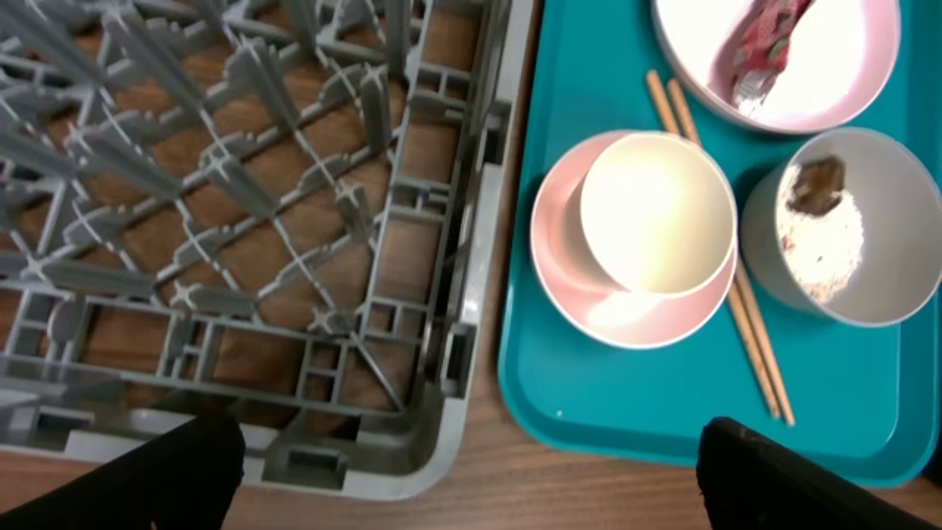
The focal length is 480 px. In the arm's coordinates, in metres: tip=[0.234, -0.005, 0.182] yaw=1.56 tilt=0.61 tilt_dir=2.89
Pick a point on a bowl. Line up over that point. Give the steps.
Bowl: pixel (894, 277)
Going straight down, the gripper lands at: (422, 372)
Offset right in the image ≈ 0.302 m
Offset up in the image ≈ 0.056 m
Image right, in the arm's axes = (cos(yaw), sin(yaw)) = (cos(1.56), sin(1.56)) = (0.011, 1.000)
Image up, in the arm's axes = (-sin(yaw), cos(yaw)) = (-1.000, 0.011)
Move = offset right * image right + offset up * image up = 0.302 * (0.011, 1.000) + 0.056 * (-1.000, 0.011) = (-0.053, 0.303) m
New position = tip + move = (0.234, -0.005) + (-0.053, 0.303) = (0.181, 0.298) m
Distance to move = sqrt((-0.053)^2 + 0.303^2) = 0.308 m
Lined up already (within 0.02 m)? 0.308 >= 0.02, so no
